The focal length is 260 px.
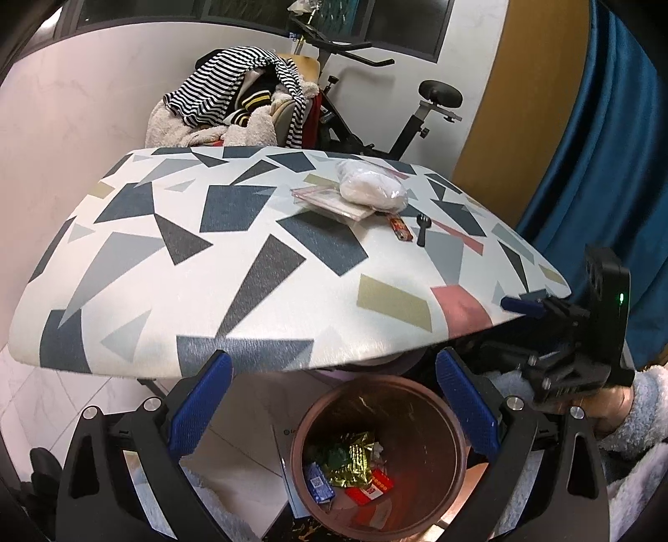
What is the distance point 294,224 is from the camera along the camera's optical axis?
342 millimetres

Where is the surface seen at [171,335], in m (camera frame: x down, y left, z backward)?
(0.050, 0.138, -0.185)

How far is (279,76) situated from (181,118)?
393mm

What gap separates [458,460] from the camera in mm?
284

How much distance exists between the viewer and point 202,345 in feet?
0.618

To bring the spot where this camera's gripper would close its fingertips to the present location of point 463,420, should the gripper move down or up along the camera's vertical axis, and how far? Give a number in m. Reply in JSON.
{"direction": "down", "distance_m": 0.022}

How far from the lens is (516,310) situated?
235 mm

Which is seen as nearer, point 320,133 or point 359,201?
point 359,201

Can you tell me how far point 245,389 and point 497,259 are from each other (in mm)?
676

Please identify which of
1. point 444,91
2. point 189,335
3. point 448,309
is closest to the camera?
point 189,335

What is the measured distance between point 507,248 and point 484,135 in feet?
1.486

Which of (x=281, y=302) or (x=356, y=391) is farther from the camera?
(x=356, y=391)

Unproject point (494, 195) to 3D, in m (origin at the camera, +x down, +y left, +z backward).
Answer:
(-0.278, -0.554, -0.718)

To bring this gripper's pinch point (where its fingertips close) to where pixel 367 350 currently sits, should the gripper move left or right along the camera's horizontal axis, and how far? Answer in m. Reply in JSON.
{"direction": "right", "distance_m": 0.033}

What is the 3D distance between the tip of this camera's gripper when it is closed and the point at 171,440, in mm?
91

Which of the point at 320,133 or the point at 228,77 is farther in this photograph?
the point at 320,133

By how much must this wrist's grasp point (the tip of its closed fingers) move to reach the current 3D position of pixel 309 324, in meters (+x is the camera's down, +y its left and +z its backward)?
(0.008, 0.020, -0.098)

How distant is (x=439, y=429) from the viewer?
347 millimetres

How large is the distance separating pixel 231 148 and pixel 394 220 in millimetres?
451

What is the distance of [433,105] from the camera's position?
34.70 inches

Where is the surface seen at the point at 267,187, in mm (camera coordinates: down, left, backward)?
(-153, 110, -412)

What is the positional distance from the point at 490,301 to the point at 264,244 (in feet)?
1.014

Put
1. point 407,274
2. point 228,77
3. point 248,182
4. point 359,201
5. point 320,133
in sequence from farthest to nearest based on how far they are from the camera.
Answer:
point 320,133 > point 228,77 > point 248,182 > point 359,201 > point 407,274

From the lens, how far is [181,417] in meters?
0.064

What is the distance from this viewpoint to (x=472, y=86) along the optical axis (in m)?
0.902

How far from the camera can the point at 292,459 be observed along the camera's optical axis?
0.836 ft

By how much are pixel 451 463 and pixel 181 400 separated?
0.417 m
